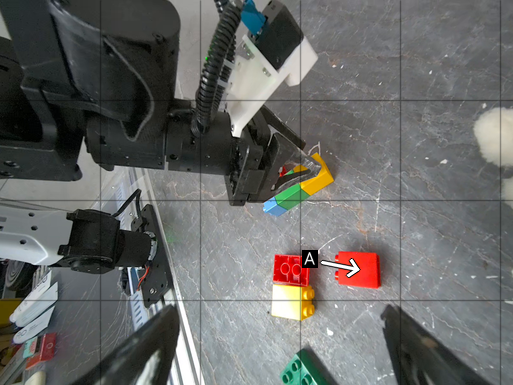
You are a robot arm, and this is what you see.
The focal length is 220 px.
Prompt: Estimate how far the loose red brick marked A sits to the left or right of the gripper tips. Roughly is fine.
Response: Right by 73 mm.

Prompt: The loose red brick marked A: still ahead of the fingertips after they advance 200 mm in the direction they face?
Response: No.

